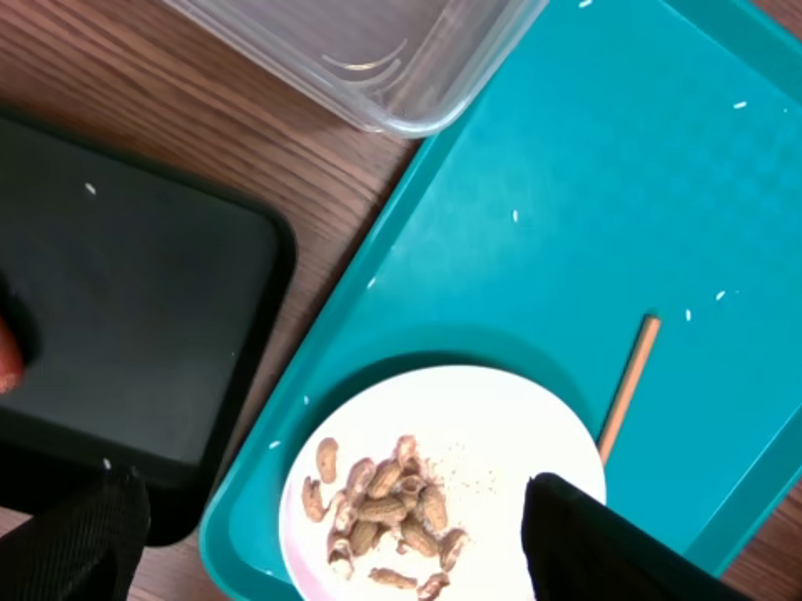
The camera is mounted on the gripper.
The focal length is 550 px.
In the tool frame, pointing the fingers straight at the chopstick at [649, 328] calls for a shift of 6.9 inches right and 2.9 inches down.
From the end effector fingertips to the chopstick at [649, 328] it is 10.8 inches.
